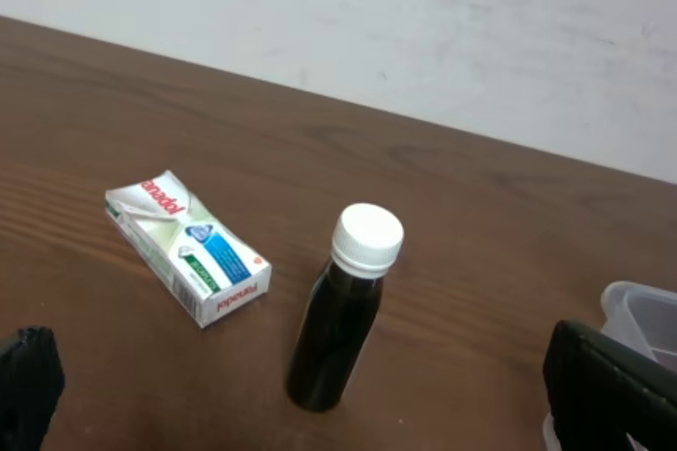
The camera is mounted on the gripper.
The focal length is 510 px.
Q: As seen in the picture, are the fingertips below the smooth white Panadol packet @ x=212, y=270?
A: Yes.
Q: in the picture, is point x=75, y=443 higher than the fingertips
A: No.
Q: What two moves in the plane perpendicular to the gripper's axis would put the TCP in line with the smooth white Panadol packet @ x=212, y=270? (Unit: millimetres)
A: 45mm left, 110mm down.
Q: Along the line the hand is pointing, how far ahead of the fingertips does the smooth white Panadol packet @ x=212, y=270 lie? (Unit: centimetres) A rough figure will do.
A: 17cm.
